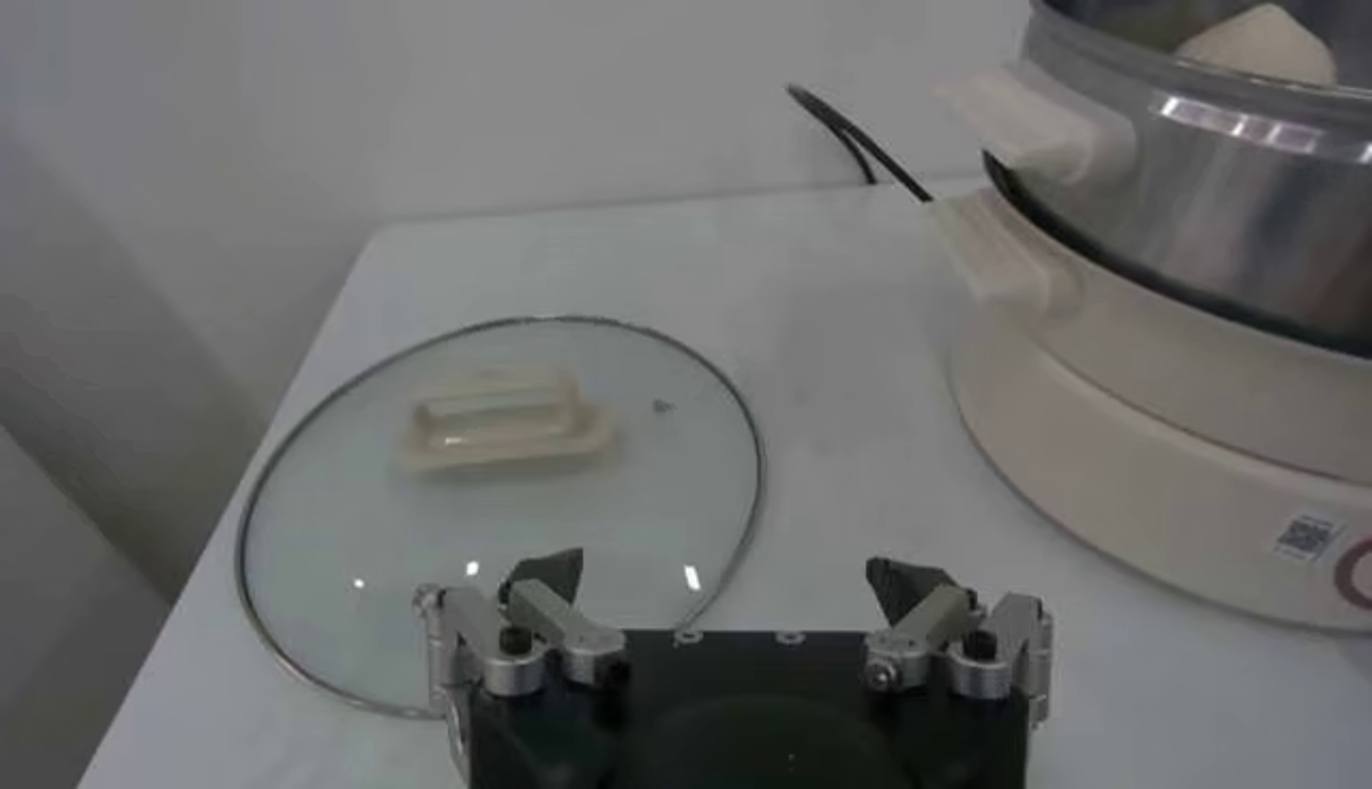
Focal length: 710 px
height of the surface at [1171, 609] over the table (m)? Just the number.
0.000
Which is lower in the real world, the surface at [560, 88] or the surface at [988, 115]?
surface at [560, 88]
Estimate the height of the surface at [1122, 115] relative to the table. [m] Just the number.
0.204
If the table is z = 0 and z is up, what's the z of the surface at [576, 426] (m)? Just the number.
0.039
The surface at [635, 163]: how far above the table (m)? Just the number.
0.038
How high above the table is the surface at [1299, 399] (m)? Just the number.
0.123
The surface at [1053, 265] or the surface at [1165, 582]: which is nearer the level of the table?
surface at [1165, 582]
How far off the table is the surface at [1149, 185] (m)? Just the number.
0.184
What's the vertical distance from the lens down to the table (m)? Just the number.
0.302
